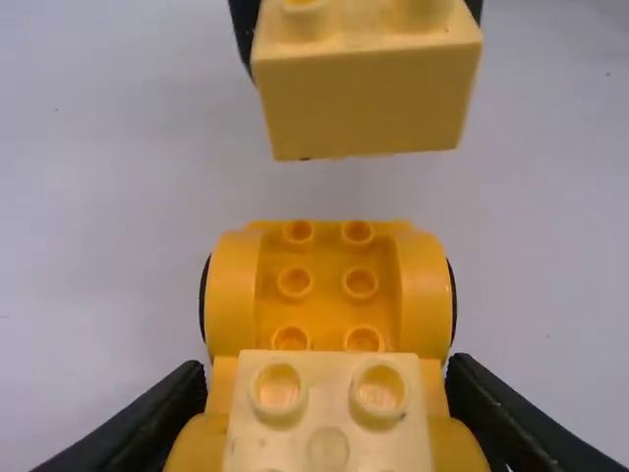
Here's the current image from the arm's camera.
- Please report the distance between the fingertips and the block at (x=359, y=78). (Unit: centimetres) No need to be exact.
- 7 centimetres
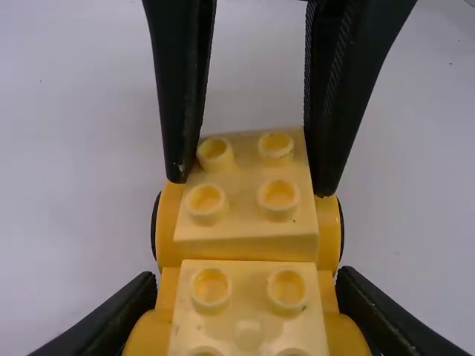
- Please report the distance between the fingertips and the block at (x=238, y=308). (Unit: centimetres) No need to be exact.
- 3 centimetres
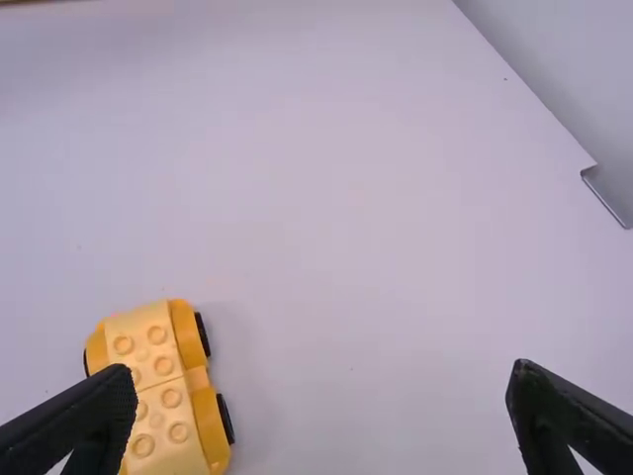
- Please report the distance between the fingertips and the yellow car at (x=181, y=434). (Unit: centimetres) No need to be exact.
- 12 centimetres
